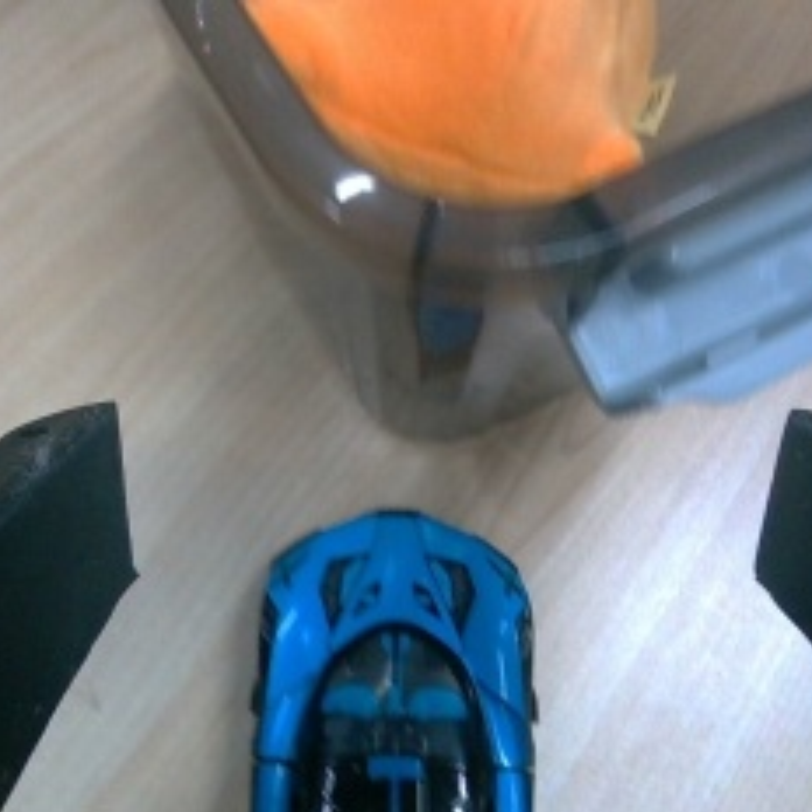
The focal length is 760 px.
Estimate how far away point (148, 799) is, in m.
0.190
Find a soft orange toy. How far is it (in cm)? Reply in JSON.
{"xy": [481, 96], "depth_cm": 15.9}
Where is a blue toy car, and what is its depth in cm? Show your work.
Position in the image: (397, 708)
Opposite edges: (260, 675), (530, 675)
Apparent size = 530 - 260 = 270 px
Actual size ≈ 6.4 cm
Depth = focal length * actual size / apparent size = 760 * 6.4 / 270 = 18.0 cm
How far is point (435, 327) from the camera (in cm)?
13.4
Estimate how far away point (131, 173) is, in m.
0.262
